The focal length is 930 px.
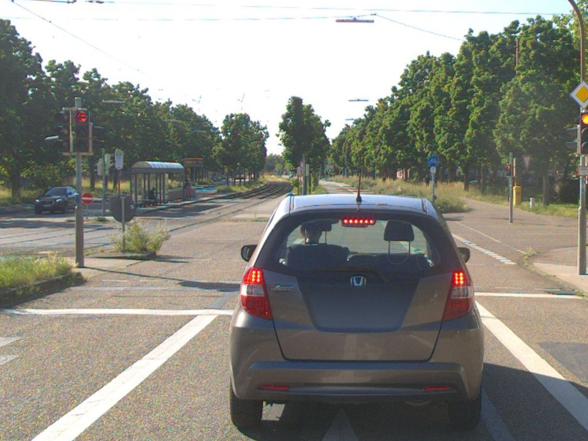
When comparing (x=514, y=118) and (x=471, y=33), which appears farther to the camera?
(x=471, y=33)

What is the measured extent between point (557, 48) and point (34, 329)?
4752cm

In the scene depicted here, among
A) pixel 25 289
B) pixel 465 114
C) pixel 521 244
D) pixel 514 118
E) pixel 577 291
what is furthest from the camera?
pixel 465 114

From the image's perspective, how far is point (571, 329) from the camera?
35.9ft

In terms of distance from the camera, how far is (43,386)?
302 inches

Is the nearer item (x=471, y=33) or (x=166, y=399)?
(x=166, y=399)

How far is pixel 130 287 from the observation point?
51.2ft

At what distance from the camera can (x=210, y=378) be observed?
26.1 ft

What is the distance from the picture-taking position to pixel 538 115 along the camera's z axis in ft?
166

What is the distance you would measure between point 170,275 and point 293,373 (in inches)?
480

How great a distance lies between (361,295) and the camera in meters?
5.84

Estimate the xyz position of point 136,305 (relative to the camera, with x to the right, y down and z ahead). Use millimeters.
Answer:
(-2159, 1113, 13134)

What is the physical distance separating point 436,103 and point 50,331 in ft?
228

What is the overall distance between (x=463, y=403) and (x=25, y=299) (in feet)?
30.5

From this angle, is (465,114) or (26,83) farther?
(26,83)

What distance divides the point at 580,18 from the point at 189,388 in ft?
181

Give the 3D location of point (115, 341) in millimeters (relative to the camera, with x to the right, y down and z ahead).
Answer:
(-1852, 1206, 9986)

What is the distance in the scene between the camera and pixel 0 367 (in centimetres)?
849

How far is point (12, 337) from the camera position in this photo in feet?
34.4

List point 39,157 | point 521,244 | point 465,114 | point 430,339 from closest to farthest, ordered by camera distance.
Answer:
point 430,339
point 521,244
point 465,114
point 39,157

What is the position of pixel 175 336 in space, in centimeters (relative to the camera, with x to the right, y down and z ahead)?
(-126, 118, 1016)

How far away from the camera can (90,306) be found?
515 inches

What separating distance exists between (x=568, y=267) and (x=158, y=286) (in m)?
9.19
